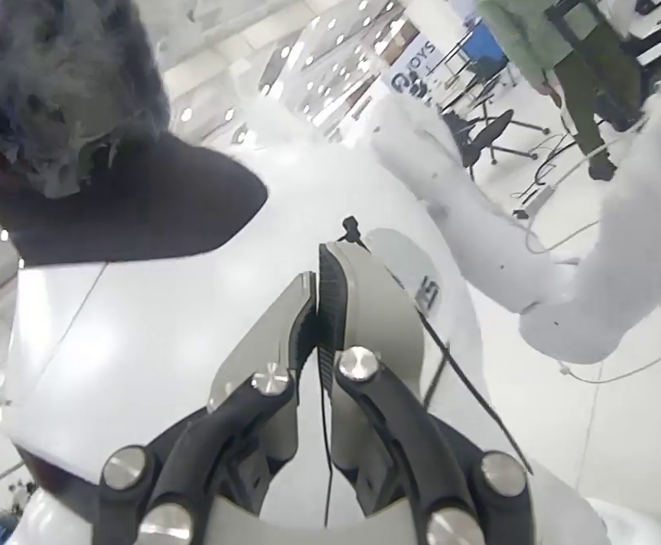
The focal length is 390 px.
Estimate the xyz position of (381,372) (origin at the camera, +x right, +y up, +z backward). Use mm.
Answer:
(12, -22, -85)

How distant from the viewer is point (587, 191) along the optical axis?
2532 millimetres

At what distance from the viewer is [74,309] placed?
19.7cm

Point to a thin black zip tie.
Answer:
(328, 446)

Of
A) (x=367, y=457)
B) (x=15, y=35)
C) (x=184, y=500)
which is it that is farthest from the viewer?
(x=15, y=35)

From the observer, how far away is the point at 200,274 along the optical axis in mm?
198

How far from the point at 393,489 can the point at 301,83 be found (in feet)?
21.962

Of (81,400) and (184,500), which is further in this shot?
(81,400)

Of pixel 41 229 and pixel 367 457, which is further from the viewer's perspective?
pixel 41 229

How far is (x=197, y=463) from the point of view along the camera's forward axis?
68mm

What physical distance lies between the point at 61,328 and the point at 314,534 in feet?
0.635

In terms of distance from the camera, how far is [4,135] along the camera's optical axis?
0.172 m

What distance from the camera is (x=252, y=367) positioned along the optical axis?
0.297ft

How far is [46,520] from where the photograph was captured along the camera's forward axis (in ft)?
0.606

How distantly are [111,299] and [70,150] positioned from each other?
3.28 inches

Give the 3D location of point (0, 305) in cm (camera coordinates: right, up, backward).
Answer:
(-399.5, -40.1, -433.2)

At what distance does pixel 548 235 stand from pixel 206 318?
2.723 metres

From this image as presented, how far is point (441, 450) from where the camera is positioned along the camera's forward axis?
0.071 meters
